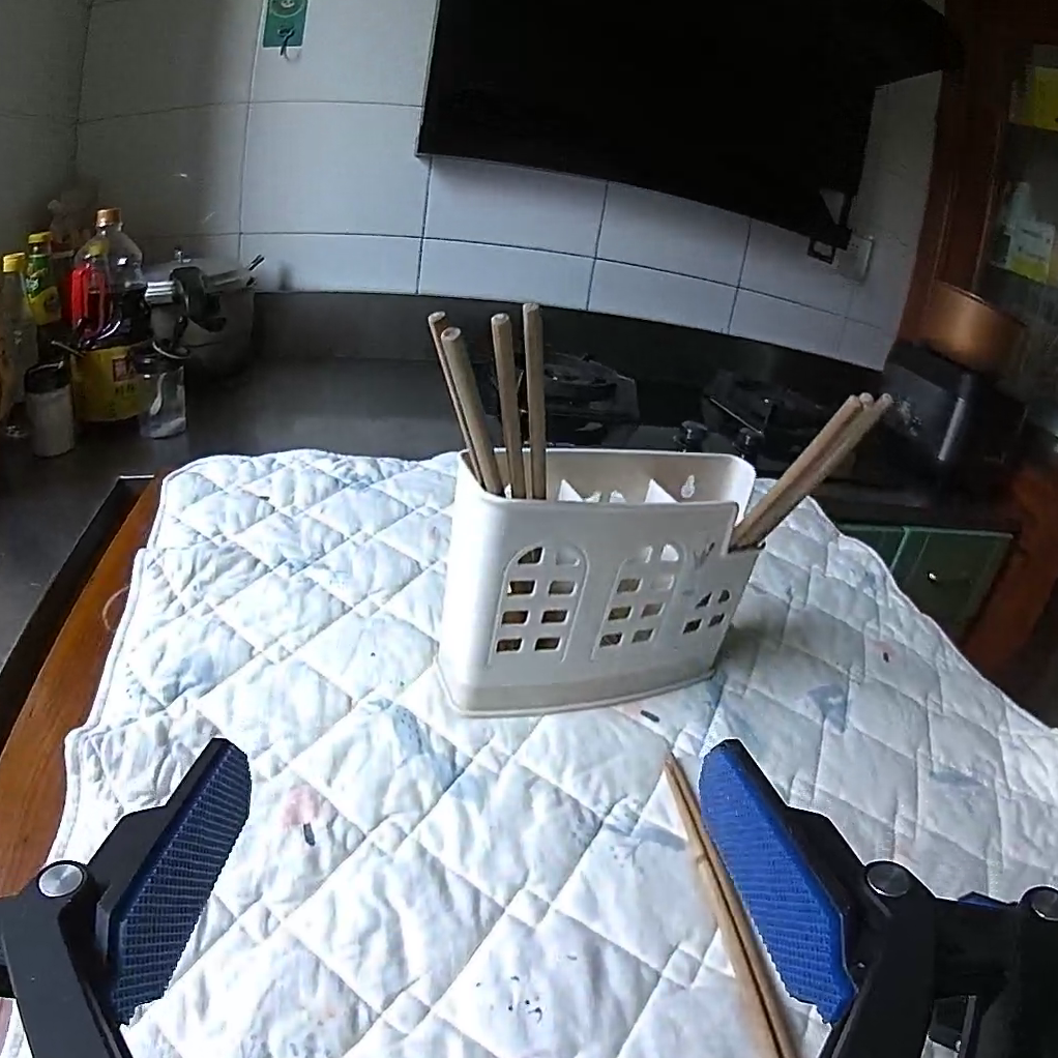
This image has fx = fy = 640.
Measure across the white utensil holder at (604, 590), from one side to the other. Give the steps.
True size ≈ 15.5 cm
Opposite edges: (599, 450), (599, 705)
Apparent size = 705 − 450 = 255 px
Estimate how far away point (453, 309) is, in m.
1.08
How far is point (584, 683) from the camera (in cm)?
37.5
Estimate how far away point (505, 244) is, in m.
1.05
